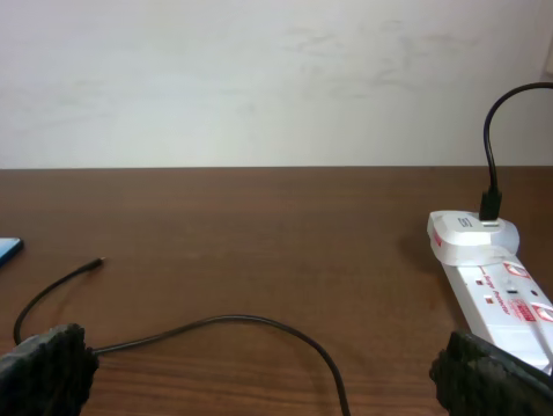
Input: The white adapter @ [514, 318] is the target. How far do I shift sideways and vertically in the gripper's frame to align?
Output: 7.5 inches right, then 4.9 inches down.
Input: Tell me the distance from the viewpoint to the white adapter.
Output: 11.3 inches.
